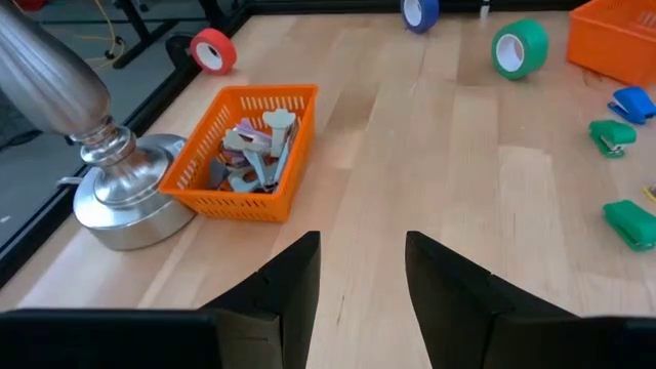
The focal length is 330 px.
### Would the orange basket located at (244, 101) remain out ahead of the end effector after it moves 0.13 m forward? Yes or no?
yes

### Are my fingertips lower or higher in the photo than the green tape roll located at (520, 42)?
lower

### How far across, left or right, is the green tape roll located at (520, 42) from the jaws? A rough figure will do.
0.20 m right

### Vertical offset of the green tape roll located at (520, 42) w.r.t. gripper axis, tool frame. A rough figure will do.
0.08 m up

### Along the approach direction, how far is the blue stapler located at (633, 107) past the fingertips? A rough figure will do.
~0.24 m

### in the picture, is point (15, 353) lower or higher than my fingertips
lower

